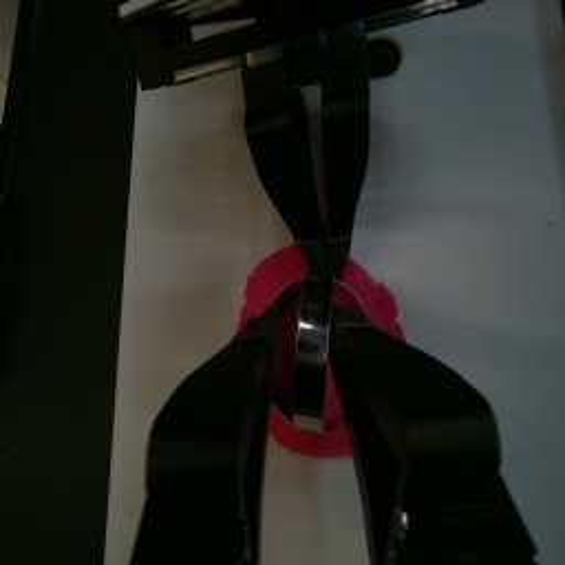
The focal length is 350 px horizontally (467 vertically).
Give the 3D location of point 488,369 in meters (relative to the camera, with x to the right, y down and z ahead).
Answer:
(0.113, 0.035, 0.186)

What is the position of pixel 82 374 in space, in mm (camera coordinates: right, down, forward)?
(-127, 44, 220)

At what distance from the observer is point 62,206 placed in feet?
0.803

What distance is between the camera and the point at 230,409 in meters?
0.078

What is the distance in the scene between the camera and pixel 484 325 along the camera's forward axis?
19.0cm

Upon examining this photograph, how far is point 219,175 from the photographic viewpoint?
0.756 feet

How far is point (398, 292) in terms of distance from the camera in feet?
0.658

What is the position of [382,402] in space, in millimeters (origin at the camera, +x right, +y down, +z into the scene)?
(25, 22, 83)

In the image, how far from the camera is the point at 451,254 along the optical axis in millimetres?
200

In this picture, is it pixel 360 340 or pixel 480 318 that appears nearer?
pixel 360 340

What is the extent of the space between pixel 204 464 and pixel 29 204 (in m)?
0.255

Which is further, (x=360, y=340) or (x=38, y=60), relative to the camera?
(x=38, y=60)

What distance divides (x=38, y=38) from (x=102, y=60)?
0.205ft

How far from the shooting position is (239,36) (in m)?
0.132

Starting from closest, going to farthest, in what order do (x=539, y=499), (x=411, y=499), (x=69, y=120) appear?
(x=411, y=499), (x=539, y=499), (x=69, y=120)

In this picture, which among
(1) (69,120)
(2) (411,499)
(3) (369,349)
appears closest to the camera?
(2) (411,499)

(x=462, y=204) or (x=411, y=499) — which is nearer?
(x=411, y=499)

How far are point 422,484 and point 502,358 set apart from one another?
0.148 m

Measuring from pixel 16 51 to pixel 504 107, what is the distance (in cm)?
35.9

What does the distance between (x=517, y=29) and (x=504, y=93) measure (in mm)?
35

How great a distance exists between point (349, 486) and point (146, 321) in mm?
143

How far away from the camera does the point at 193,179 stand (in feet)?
0.763

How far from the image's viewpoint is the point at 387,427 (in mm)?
83
